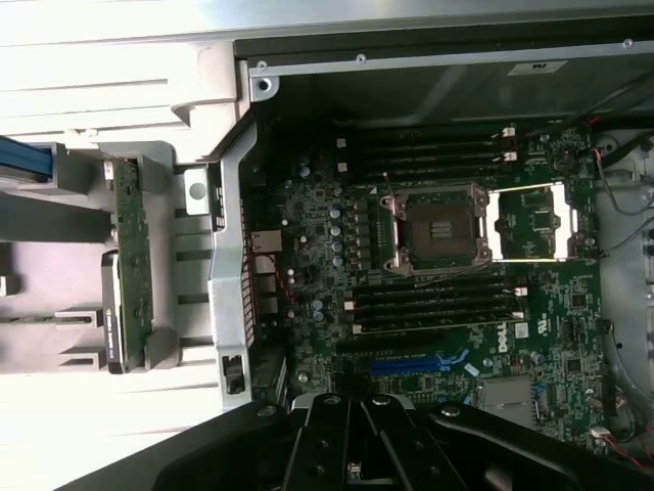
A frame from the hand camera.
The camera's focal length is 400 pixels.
If you measured from the camera, would the spot at pixel (305,355) or the spot at pixel (599,41) be closer? The spot at pixel (599,41)
What depth would a depth sensor at the camera report for the spot at pixel (609,389)? Answer in meters. 0.361 meters
The spot at pixel (59,397) — depth? Answer in meters. 0.373 meters
